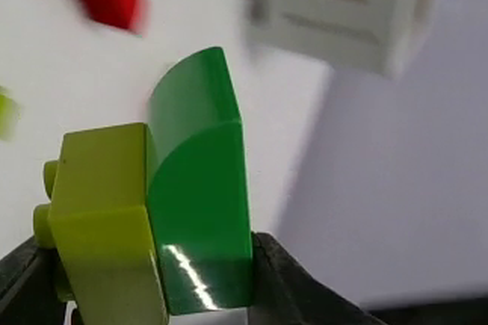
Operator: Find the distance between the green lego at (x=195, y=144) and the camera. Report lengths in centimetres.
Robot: About 10.6 centimetres.
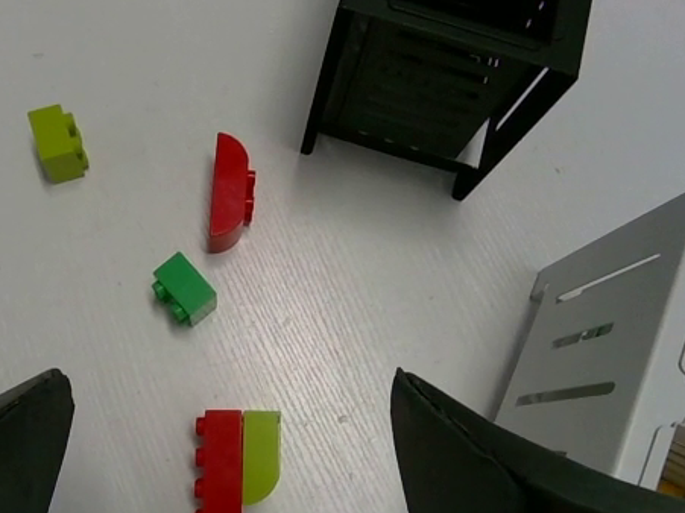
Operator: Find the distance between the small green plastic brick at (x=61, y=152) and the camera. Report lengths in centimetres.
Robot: About 33.4 centimetres.
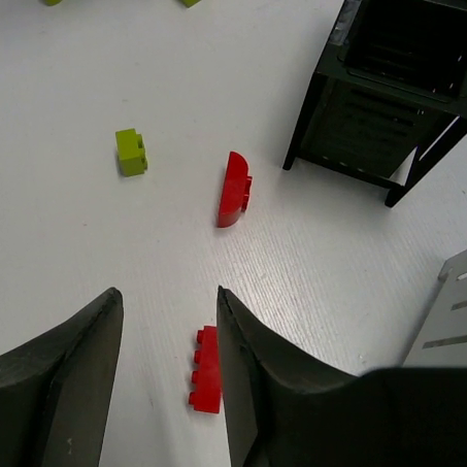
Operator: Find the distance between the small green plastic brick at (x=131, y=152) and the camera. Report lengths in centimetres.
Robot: About 37.1 centimetres.
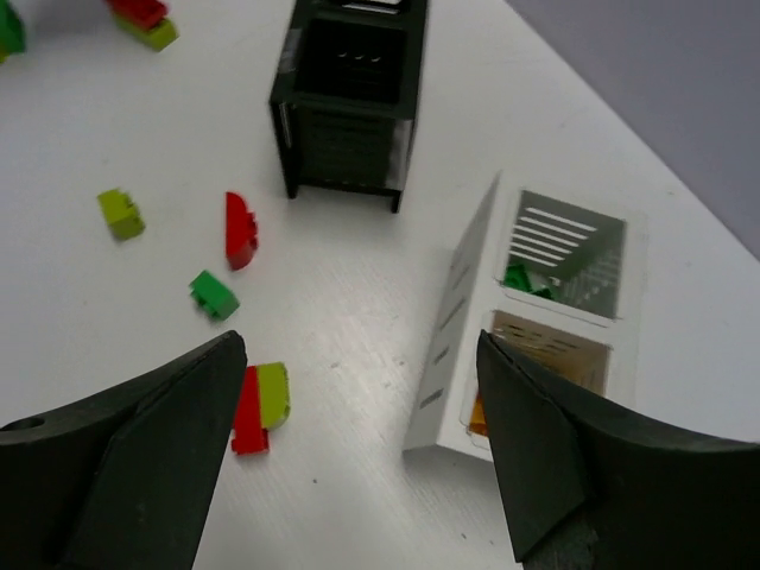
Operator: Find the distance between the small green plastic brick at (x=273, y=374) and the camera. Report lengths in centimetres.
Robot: About 35.4 centimetres.
